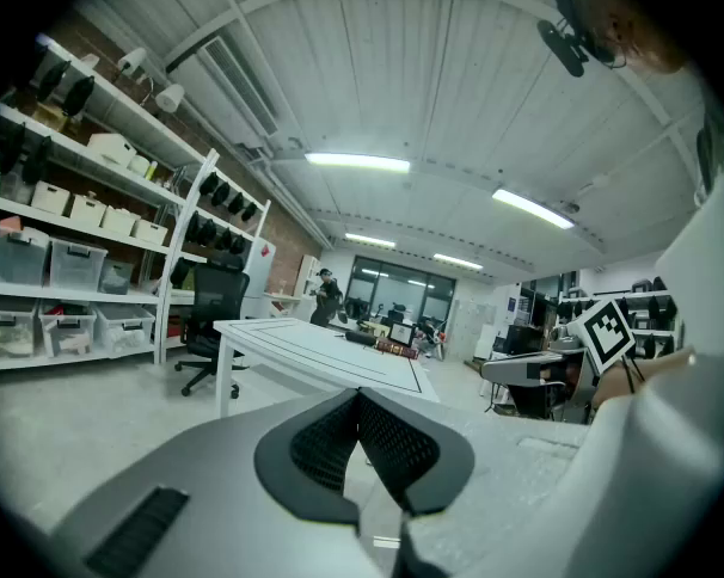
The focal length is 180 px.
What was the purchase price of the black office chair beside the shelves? The price of the chair cannot be determined from the photo.
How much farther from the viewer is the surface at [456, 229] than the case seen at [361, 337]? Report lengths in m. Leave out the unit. 2.50
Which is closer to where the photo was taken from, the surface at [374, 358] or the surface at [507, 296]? surface at [374, 358]
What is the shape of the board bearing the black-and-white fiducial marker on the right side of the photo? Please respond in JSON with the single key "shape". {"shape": "square"}
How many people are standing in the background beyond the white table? One person.
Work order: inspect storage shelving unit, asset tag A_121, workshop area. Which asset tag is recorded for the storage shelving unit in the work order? Asset tag A_121.
